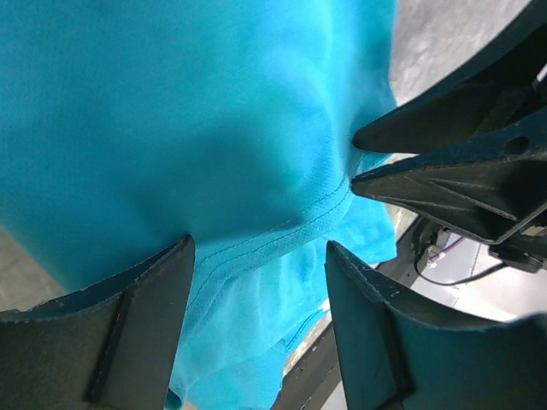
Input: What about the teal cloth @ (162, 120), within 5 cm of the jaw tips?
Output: No
